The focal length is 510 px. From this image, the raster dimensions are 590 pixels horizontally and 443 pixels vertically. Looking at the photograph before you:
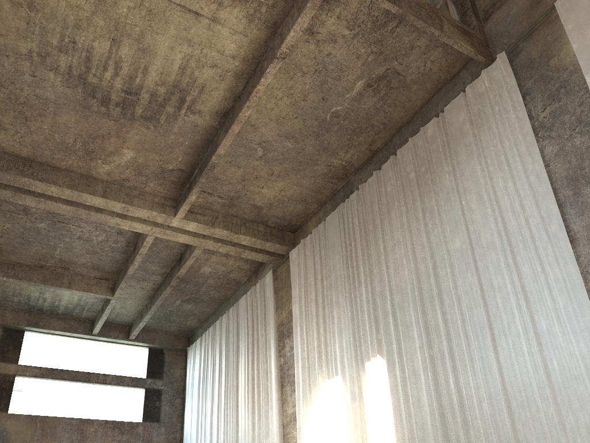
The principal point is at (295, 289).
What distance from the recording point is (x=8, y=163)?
11505mm

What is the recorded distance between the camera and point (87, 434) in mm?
18770

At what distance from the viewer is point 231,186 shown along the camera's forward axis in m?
13.0

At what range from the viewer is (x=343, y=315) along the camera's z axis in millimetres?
11714

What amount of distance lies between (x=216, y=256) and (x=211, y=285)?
203cm

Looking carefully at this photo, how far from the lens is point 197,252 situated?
14.8m

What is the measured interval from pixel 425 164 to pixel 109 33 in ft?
20.9

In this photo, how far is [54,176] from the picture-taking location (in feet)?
39.2

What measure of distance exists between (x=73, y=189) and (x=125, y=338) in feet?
32.1

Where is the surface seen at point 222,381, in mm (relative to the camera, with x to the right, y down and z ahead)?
(-2485, 3142, 17404)

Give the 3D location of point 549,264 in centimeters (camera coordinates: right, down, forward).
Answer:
(369, -37, 733)

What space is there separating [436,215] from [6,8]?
27.3ft

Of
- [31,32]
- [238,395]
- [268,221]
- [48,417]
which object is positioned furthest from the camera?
[48,417]

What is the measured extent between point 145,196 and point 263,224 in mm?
3374

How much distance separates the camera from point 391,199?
11.0 metres

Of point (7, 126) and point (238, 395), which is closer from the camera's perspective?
point (7, 126)

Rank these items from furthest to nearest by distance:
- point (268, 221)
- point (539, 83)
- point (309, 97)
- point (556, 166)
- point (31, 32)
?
point (268, 221)
point (309, 97)
point (31, 32)
point (539, 83)
point (556, 166)

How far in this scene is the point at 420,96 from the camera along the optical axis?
1061 centimetres

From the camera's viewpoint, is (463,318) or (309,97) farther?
(309,97)

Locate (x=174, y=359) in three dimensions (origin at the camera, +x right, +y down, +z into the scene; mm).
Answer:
(-5149, 2955, 21703)

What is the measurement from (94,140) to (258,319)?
7.01 metres

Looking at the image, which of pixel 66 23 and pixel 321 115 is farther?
pixel 321 115

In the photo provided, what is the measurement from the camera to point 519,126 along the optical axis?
8.29 meters
